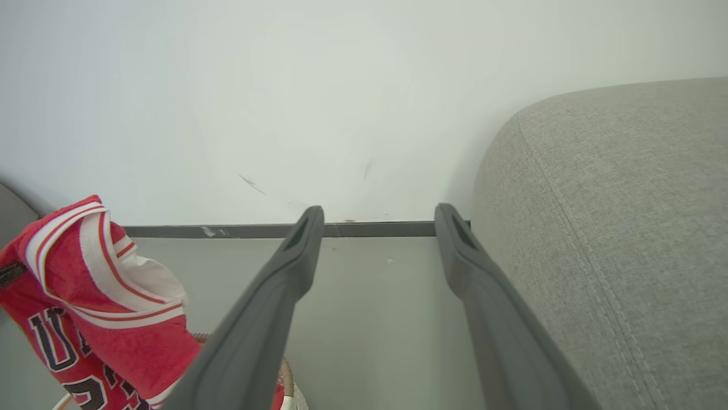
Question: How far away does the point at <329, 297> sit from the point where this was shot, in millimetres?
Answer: 562 mm

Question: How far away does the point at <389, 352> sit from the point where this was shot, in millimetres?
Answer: 467 mm

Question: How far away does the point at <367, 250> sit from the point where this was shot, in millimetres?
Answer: 634 mm

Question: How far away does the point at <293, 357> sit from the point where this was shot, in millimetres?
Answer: 486 mm

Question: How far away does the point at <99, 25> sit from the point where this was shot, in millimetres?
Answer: 407 mm

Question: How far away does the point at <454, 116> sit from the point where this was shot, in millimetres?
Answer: 425 mm

